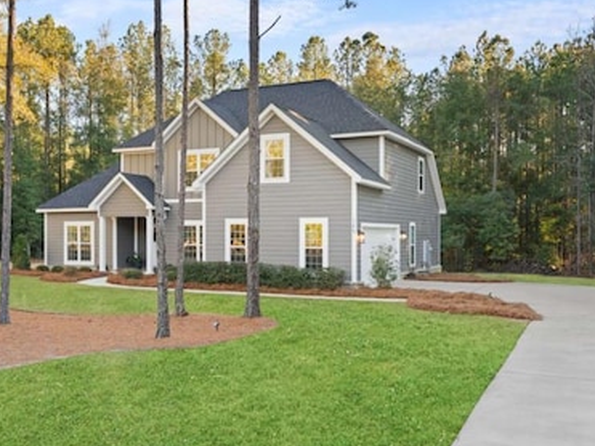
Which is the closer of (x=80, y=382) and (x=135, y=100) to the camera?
(x=80, y=382)

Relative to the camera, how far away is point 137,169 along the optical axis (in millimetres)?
25367

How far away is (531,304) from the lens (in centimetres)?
1522

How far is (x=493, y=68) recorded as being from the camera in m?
36.7

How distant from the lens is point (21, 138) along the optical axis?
39.9m

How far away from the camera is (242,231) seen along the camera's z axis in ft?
65.3

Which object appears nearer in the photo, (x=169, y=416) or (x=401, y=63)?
(x=169, y=416)

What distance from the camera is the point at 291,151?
19.0m

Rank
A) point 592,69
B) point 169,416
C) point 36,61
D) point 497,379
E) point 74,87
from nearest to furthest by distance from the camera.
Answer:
point 169,416 → point 497,379 → point 36,61 → point 592,69 → point 74,87

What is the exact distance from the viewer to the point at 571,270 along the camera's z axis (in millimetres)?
33723

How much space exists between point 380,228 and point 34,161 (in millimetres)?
29558

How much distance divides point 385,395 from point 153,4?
7.74m

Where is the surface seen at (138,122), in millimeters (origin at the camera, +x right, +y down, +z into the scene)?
(-11628, -7333, 41519)

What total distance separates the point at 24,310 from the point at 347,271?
9.45 m

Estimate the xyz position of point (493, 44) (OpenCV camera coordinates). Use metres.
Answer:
(12.75, -11.76, 39.65)

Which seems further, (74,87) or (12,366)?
(74,87)

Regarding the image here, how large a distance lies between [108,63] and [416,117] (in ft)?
72.8

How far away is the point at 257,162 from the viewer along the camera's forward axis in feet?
40.5

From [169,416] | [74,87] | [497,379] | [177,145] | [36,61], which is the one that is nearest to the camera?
[169,416]

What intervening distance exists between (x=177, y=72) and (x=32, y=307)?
30.9m

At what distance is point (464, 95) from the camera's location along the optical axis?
36.7 metres

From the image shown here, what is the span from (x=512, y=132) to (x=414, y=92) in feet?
22.7

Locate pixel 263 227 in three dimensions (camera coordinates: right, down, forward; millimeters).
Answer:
(-1152, 134, 19321)
